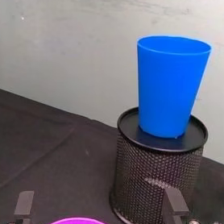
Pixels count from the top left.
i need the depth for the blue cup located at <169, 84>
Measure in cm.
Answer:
26.8 cm
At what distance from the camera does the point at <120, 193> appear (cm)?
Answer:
32.5 cm
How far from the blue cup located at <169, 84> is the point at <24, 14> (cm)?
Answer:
71.2 cm
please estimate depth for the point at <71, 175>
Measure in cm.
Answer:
38.7 cm
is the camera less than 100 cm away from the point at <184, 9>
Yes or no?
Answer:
Yes
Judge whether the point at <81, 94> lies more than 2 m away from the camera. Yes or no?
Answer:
No
